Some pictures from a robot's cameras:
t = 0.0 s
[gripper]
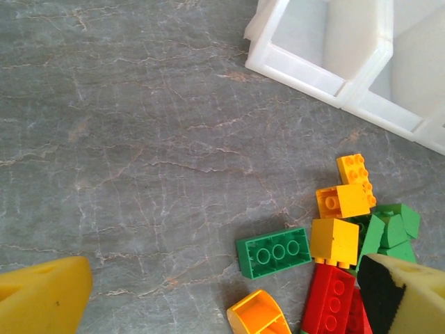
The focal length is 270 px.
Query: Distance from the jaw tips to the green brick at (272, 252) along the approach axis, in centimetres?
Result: About 11.4 cm.
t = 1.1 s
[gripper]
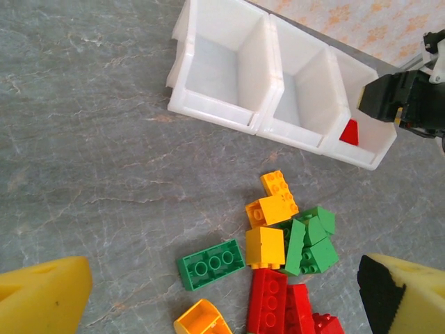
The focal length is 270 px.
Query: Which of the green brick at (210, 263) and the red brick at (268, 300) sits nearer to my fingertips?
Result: The green brick.
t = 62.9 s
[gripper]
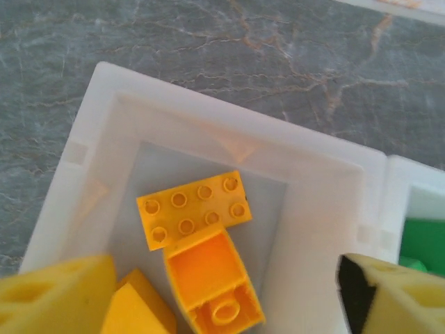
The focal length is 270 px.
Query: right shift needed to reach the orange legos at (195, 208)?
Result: No.
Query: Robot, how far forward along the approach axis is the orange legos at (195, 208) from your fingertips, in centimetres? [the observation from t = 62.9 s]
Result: About 6.1 cm.
